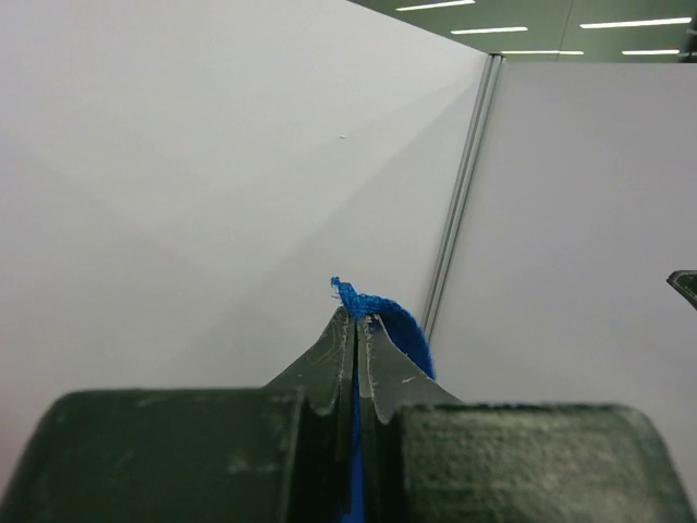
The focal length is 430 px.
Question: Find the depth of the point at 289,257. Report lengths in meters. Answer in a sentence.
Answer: The distance between the lens and the point at 289,257 is 0.864 meters.

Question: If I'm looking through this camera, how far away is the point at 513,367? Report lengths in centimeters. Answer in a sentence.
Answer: The estimated depth of the point at 513,367 from the camera is 101.7 centimeters.

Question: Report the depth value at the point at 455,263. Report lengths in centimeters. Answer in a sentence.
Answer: The camera sees the point at 455,263 at a depth of 113.2 centimeters.

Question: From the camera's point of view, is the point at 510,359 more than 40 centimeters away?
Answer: Yes

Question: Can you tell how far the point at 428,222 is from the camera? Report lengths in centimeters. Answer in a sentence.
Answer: The camera sees the point at 428,222 at a depth of 107.7 centimeters.

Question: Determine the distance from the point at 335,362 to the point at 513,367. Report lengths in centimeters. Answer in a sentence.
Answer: The segment joining the point at 335,362 and the point at 513,367 has a length of 102.7 centimeters.

